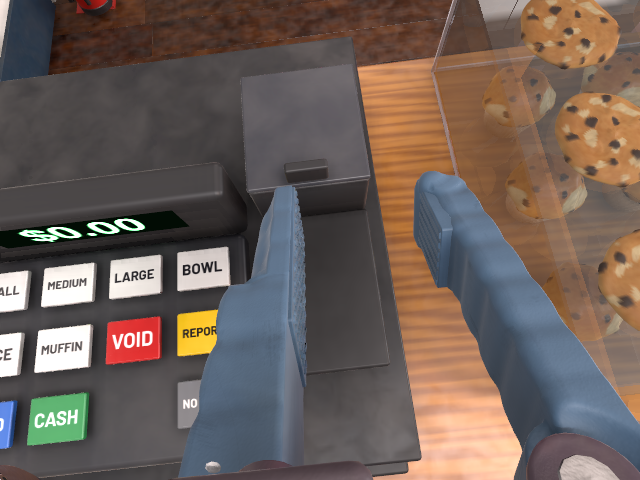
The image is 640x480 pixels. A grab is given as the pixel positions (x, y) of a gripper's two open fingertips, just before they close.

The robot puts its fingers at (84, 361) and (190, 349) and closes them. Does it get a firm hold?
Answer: No

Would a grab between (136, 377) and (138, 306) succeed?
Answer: Yes

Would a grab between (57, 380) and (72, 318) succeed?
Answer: Yes

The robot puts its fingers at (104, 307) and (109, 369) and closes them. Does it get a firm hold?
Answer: No

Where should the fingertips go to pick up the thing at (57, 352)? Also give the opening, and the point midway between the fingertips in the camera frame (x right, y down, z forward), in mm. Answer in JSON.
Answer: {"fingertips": [[66, 318], [71, 380]], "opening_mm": 49, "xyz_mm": [-196, 85, 310]}

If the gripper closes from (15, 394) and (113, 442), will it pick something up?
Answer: No

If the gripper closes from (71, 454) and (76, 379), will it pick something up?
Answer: Yes

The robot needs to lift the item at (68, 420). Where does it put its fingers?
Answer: [[66, 455], [67, 380]]

